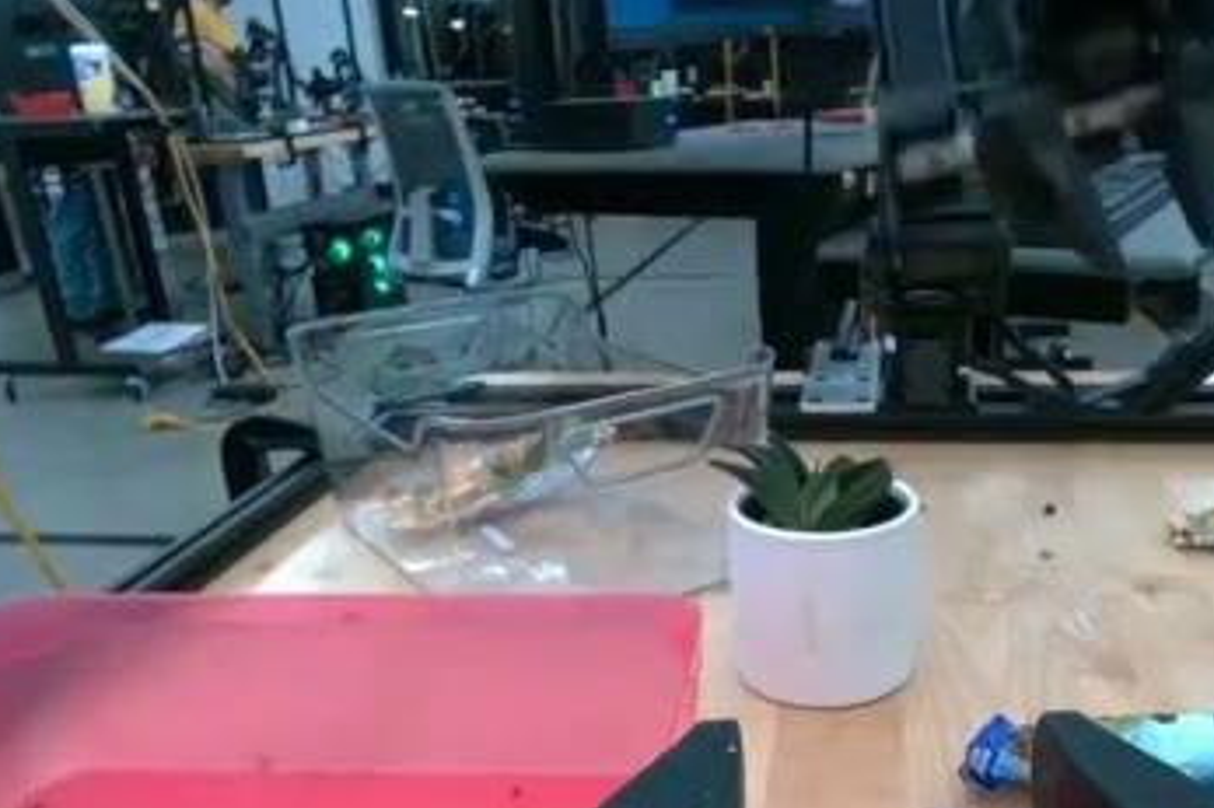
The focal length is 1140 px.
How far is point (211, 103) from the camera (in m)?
4.510
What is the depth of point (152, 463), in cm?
352.3
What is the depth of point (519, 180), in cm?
127.5
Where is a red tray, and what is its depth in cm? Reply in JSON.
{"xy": [155, 802], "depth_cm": 39.7}
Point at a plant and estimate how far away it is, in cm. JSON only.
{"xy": [830, 494], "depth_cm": 42.7}
